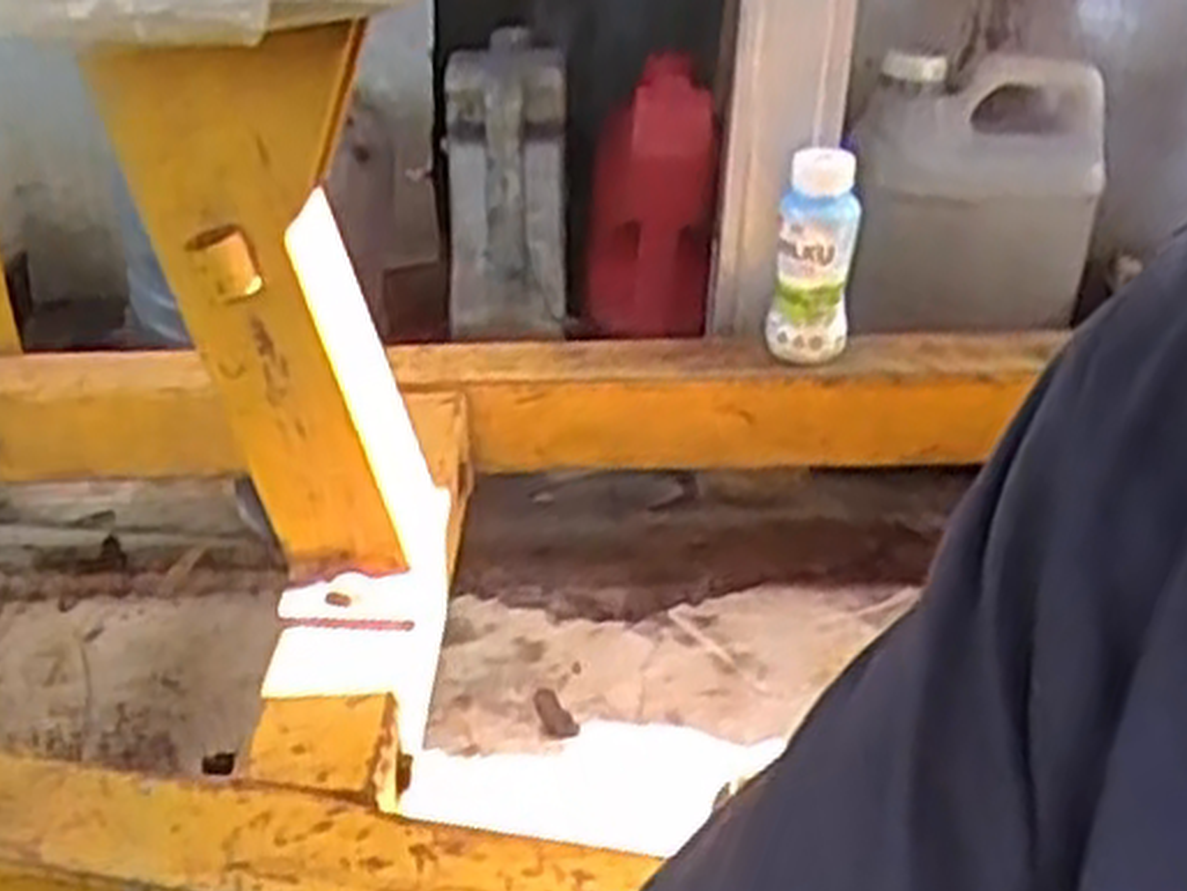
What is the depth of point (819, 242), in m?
0.942
